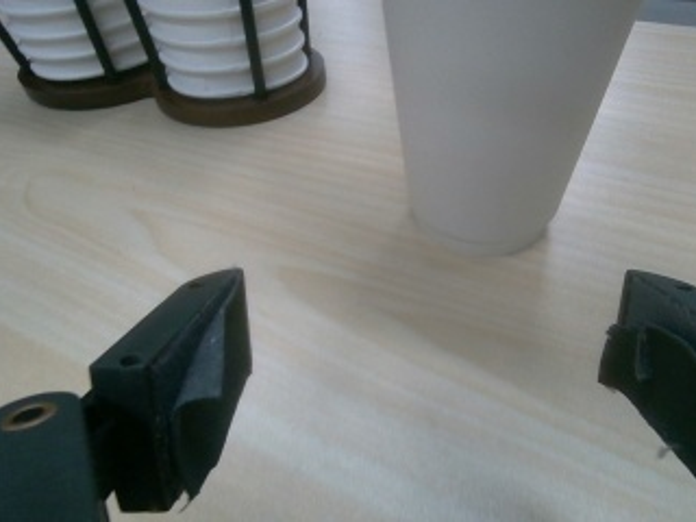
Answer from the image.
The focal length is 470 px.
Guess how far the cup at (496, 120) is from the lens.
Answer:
5.5 in
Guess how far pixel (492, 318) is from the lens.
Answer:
6.5 in
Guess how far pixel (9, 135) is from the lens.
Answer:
11.4 in
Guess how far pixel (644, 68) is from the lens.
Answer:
11.4 in
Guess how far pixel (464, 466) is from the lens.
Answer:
5.1 in
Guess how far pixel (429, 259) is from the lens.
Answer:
7.4 in
